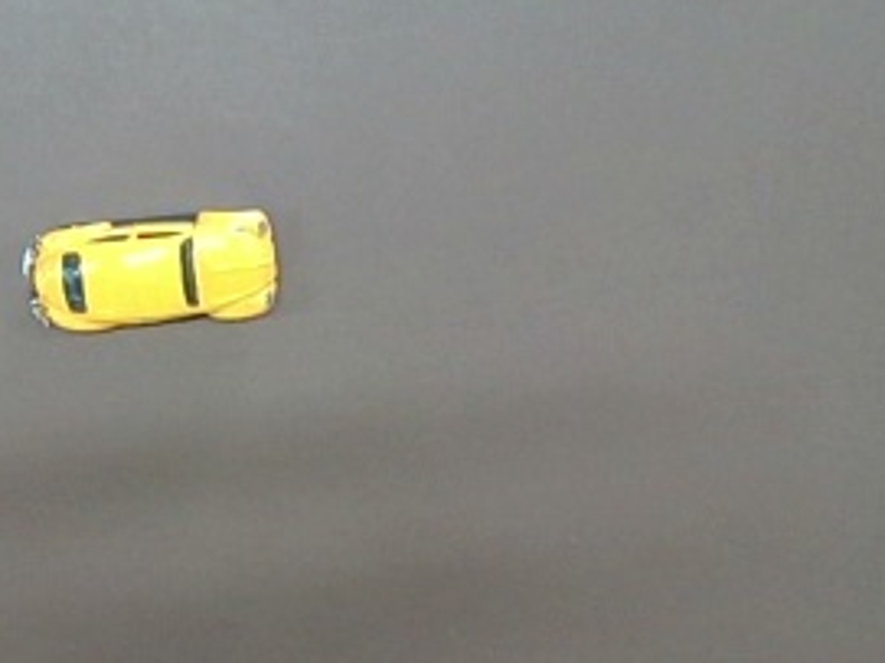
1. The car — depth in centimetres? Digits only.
54.3
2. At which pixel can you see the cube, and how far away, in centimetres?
cube not found
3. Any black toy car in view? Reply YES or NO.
NO
